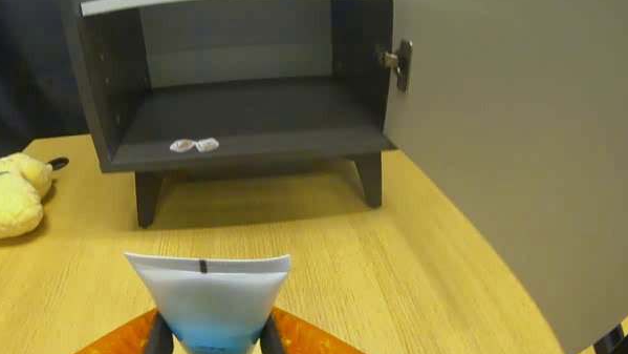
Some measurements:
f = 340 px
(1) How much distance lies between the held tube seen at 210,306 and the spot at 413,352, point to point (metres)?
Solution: around 0.258 m
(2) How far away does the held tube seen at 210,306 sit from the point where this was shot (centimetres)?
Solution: around 10.8 cm
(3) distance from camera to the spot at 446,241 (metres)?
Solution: around 0.425 m
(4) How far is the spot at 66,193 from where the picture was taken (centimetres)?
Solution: around 45.0 cm
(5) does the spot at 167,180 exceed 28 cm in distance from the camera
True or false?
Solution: true
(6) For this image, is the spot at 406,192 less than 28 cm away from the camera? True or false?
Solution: false
